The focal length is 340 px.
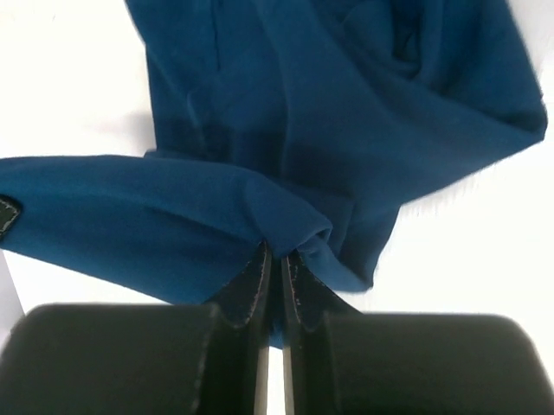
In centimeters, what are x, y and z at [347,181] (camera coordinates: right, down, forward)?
(4.4, -1.9, 21.2)

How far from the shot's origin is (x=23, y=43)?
0.341 meters

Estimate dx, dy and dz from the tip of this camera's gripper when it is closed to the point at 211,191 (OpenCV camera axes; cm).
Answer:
(-2.9, -2.7, 0.7)

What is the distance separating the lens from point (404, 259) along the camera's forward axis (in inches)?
9.01

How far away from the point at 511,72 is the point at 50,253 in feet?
0.819

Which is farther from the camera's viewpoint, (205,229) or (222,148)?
(222,148)

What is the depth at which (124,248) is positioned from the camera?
0.543 feet

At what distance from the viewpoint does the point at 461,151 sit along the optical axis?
183mm

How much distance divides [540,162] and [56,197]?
0.251m

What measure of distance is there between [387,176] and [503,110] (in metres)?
0.067

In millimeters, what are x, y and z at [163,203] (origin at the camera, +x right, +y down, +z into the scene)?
(-54, -4, 157)

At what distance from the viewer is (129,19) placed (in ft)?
0.893

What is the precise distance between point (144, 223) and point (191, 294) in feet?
0.140

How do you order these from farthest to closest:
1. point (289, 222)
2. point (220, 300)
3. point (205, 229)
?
point (205, 229) → point (289, 222) → point (220, 300)

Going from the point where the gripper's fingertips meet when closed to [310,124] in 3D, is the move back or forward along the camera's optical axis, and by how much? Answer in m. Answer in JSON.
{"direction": "forward", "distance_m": 0.056}

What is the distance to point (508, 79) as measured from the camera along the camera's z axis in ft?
0.555

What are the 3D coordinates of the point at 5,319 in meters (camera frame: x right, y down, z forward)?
(-0.479, 0.189, 0.588)

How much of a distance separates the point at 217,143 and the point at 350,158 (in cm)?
10.0

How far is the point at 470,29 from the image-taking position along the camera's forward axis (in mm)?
171

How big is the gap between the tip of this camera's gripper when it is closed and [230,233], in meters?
0.023

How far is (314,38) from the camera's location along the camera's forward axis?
189 millimetres

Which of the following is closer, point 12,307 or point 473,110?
point 473,110

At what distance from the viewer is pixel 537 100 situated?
6.59 inches

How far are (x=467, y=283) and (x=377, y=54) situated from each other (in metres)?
0.151

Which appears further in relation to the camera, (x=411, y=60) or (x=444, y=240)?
(x=444, y=240)

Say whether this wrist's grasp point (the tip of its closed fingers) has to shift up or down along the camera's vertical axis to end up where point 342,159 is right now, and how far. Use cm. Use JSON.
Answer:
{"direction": "up", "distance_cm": 5.0}

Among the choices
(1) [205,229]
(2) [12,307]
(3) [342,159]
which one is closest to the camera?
(1) [205,229]
